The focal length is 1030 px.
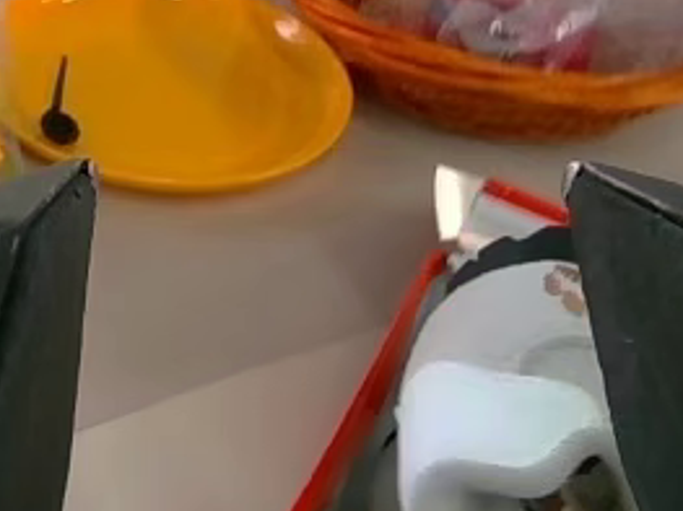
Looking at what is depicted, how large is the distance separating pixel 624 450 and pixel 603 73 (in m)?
0.399

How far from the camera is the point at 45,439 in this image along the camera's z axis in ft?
0.248

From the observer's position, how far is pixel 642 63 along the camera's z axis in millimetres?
473

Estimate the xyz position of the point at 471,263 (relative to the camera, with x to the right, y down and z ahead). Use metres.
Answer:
(0.036, 0.002, 0.297)

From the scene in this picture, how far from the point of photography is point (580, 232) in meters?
0.107

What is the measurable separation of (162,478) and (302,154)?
6.67 inches

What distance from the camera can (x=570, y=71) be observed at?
1.504 ft

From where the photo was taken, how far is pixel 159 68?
48.8 centimetres

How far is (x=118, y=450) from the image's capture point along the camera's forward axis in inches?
12.25

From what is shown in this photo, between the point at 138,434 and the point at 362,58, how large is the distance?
201 millimetres

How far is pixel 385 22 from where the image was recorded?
457mm

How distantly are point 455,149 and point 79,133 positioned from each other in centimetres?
17.2

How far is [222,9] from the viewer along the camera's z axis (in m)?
0.496

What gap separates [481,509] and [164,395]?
12.6cm

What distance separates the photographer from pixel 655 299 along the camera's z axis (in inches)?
3.38

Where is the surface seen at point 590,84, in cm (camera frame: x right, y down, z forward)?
(10.1, -7.1, 42.3)

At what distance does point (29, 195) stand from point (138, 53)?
1.418 ft

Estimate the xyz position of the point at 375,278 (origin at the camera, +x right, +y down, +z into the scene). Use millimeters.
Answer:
(12, 8, 402)
